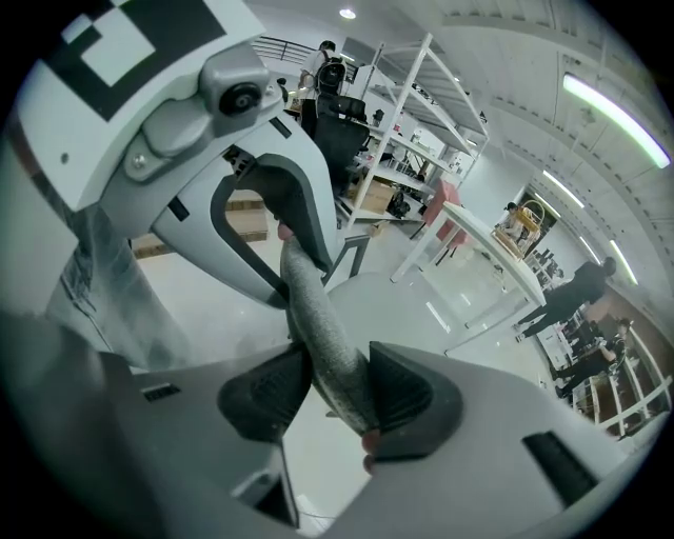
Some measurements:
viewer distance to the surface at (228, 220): 1143mm
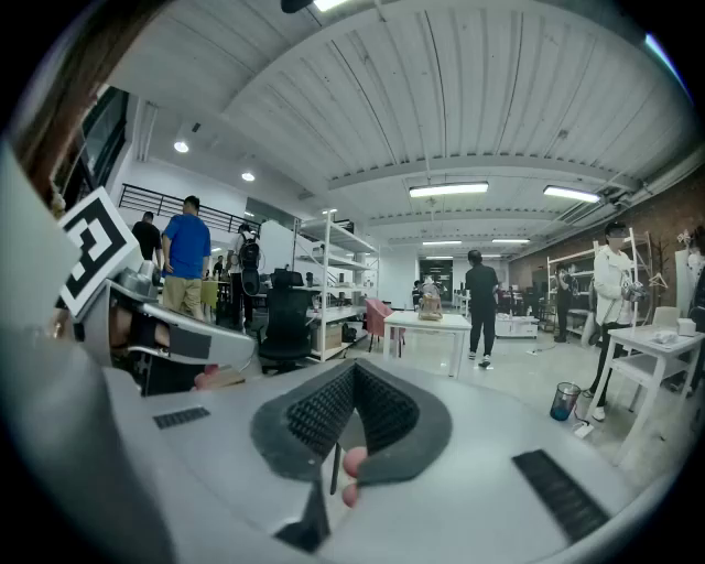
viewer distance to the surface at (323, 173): 2608mm
